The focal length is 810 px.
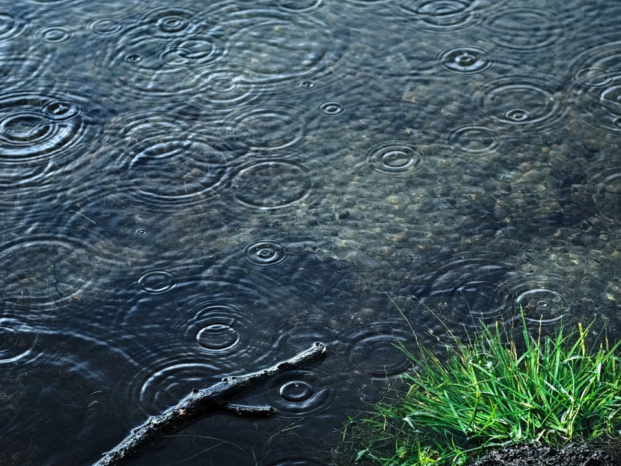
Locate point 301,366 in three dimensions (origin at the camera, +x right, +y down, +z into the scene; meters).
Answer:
(-0.03, 0.47, 2.88)

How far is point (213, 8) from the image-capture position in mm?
4778

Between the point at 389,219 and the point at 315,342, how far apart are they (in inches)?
28.6

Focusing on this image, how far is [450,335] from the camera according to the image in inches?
115

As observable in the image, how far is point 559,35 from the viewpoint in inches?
173

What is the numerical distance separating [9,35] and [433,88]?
240 centimetres

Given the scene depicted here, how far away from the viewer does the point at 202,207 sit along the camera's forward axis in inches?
139

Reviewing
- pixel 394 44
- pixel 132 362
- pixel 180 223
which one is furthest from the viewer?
pixel 394 44

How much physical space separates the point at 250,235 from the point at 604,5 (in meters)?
2.66

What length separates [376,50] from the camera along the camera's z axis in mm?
4356

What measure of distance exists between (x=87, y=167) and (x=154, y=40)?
1.10m

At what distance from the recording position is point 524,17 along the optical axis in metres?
4.56

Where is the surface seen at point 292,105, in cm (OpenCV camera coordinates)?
(-9, -63, 403)

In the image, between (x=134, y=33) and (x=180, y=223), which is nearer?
(x=180, y=223)

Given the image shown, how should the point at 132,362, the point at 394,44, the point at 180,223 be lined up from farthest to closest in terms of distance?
the point at 394,44 > the point at 180,223 > the point at 132,362

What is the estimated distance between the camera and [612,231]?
10.8 feet

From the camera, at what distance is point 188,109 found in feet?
13.3

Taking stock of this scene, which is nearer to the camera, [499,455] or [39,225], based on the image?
[499,455]

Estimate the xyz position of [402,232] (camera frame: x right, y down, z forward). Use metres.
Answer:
(0.38, 0.00, 3.35)

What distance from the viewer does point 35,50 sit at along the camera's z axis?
14.8 feet

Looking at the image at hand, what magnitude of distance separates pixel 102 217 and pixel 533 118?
6.73 ft

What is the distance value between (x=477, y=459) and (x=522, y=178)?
153 centimetres

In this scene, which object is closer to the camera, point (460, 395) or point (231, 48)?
point (460, 395)
